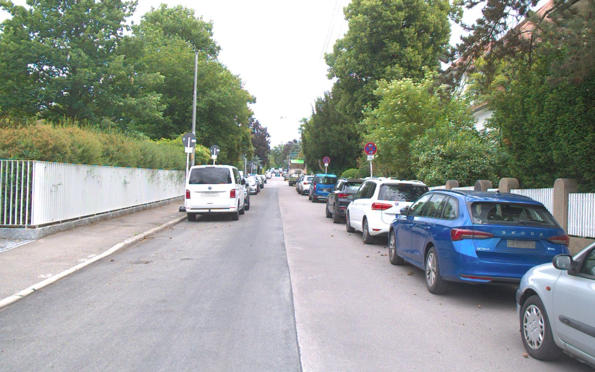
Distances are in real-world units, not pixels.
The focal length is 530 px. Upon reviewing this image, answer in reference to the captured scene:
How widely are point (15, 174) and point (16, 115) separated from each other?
18.3 metres

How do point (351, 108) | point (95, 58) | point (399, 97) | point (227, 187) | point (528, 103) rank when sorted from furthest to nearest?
point (351, 108) → point (95, 58) → point (399, 97) → point (227, 187) → point (528, 103)

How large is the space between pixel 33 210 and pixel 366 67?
107ft

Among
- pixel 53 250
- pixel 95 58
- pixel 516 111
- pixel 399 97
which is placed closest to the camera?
pixel 53 250

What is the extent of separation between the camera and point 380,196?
521 inches

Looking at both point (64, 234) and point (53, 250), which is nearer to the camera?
point (53, 250)

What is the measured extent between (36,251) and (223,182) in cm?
867

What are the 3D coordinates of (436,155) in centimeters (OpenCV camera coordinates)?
(547, -113, 2070)

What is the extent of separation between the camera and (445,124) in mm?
22080

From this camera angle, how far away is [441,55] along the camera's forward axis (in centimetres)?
1518

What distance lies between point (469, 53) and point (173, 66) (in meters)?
24.7

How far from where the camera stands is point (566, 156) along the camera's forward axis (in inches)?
428

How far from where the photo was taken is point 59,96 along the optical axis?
24.5 meters

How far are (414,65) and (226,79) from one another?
14.8 meters

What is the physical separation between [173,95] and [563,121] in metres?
30.6

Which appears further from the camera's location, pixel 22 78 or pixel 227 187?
pixel 22 78

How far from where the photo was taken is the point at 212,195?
18.8 meters

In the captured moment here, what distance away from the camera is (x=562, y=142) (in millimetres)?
10731

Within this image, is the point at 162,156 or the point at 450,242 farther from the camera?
the point at 162,156

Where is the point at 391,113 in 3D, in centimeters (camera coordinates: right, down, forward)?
(429, -313, 2385)

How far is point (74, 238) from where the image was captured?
488 inches

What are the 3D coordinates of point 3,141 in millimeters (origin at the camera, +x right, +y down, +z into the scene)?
(-6912, -1004, 12388)

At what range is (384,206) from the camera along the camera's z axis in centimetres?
1299
